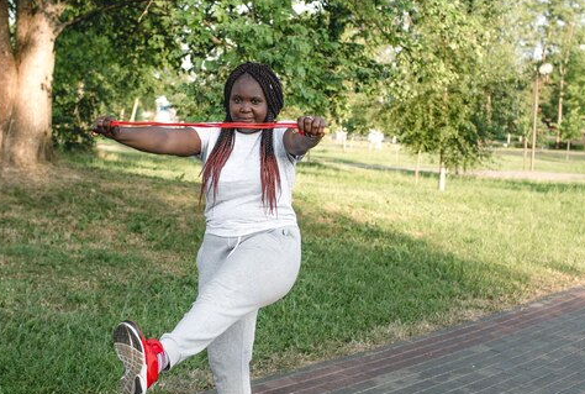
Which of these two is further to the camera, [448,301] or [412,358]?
[448,301]

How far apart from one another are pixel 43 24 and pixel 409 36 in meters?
5.94

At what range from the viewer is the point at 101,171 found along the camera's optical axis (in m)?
15.4

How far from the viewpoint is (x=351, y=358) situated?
5.46m

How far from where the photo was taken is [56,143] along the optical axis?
22.7 meters

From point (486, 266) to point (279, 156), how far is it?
22.0 ft

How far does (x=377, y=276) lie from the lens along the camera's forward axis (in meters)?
8.39

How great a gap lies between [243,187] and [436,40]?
13817 mm

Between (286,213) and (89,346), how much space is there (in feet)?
8.53

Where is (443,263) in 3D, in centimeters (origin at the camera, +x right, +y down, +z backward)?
(191, 84, -924)

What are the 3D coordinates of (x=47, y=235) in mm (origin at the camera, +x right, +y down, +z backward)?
(-3104, 485, -9147)

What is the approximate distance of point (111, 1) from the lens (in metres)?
13.0

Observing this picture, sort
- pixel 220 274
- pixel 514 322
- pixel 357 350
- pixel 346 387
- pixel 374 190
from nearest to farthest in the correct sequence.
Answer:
pixel 220 274, pixel 346 387, pixel 357 350, pixel 514 322, pixel 374 190

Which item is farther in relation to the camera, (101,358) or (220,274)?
(101,358)

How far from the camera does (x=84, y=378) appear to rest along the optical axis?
4514 millimetres

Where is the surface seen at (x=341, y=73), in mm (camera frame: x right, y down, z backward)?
(596, -1510, -8940)

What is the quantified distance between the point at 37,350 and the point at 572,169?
118 ft

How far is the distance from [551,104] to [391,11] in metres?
57.7

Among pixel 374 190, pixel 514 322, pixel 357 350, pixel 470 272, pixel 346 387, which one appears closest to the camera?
pixel 346 387

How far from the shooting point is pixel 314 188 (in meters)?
18.9

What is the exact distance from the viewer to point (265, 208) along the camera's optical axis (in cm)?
314

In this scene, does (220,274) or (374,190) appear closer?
(220,274)

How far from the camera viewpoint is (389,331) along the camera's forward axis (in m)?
6.18
